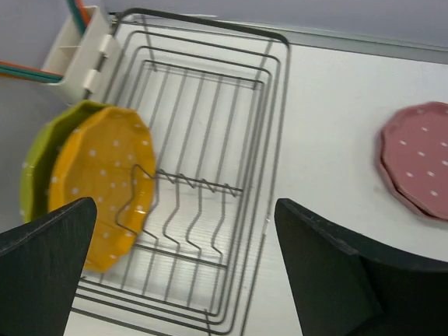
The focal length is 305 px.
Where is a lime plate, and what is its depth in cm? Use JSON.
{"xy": [34, 176], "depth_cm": 28.1}
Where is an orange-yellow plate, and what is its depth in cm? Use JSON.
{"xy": [101, 172], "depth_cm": 35.3}
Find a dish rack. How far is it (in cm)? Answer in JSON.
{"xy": [269, 149], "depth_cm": 48.6}
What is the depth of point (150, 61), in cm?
53.8
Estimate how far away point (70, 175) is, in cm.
28.9
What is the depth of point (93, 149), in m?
0.32
